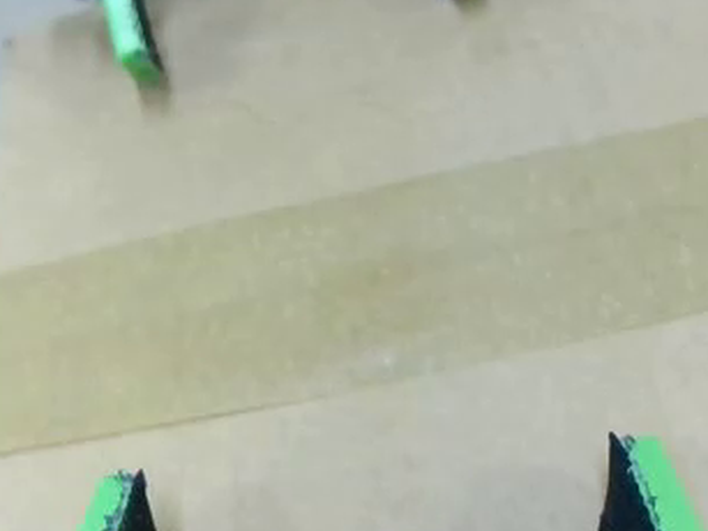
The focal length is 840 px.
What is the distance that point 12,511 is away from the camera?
6.33 inches

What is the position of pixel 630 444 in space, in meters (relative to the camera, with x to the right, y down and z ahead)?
(0.045, 0.029, 0.129)

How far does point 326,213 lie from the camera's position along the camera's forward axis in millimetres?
190

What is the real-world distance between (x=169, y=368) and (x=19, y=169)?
0.08 meters

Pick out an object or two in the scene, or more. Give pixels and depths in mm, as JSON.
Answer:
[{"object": "lid", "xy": [480, 268], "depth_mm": 177}]

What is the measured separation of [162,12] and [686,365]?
17.8cm

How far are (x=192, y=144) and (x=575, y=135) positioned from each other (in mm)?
95

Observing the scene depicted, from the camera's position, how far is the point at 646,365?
158 millimetres

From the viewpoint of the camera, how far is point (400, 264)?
0.590 feet

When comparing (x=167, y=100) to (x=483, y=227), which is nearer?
(x=483, y=227)

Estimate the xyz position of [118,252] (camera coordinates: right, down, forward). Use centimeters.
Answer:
(-5.6, -0.3, 19.4)

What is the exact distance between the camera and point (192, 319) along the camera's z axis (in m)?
0.18

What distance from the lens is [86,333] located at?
183 mm

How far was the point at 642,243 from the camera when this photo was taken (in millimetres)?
176

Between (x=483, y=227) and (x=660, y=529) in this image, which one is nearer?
(x=660, y=529)

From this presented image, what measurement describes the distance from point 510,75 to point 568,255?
0.05m

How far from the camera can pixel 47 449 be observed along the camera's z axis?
168 millimetres

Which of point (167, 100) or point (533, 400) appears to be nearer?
point (533, 400)
